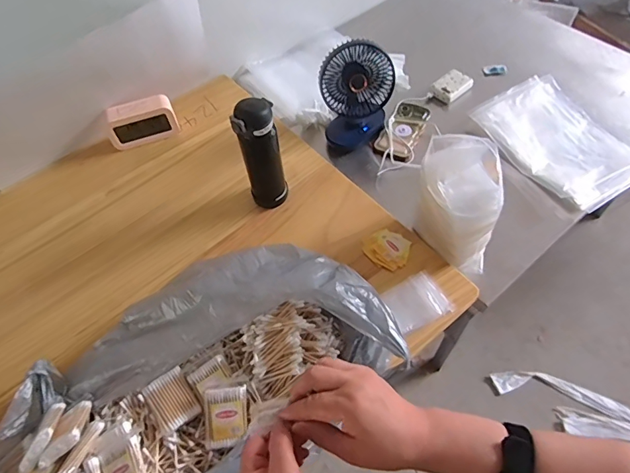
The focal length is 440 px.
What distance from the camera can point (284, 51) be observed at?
1.149 meters

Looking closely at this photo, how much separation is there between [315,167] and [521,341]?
0.774 m

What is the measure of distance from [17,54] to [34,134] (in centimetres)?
14.2

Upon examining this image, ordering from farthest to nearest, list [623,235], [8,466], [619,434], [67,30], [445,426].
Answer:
[623,235] > [619,434] > [67,30] > [8,466] > [445,426]

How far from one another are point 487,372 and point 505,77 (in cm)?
75.8

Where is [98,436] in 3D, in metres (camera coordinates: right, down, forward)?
(-0.282, 0.260, 0.567)

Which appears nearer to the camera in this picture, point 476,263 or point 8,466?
point 8,466

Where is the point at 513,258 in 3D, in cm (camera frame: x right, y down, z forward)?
(37.0, 4.0, 81.4)

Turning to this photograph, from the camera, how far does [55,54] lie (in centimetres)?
77.1

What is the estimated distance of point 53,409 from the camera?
59.0cm

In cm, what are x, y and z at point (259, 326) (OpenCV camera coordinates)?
(-7.8, 12.5, 61.0)

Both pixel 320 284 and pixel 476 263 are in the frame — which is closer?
pixel 320 284

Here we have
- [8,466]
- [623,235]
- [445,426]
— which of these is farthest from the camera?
[623,235]

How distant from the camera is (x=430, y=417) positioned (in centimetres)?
40.4

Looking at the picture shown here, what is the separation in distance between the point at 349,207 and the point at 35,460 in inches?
23.12

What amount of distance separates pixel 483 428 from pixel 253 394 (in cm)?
31.0

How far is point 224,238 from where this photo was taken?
2.589 ft

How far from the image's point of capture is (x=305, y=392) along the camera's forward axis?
416 mm

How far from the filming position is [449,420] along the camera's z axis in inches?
15.82

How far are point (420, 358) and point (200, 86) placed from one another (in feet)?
2.904

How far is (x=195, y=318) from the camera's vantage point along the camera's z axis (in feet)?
1.919

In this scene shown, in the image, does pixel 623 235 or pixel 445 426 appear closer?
pixel 445 426

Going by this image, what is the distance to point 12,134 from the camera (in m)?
0.781
